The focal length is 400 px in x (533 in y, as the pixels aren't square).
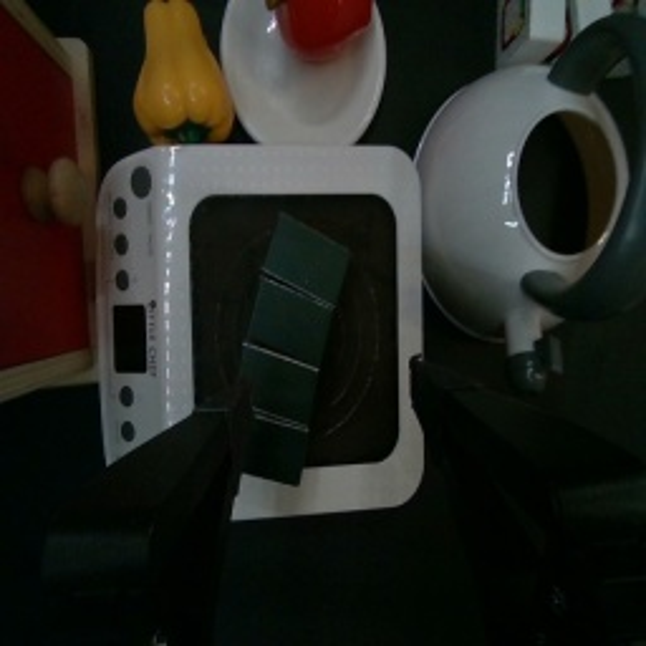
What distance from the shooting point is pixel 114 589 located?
2.69 inches

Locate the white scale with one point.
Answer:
(152, 304)

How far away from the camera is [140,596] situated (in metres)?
0.069
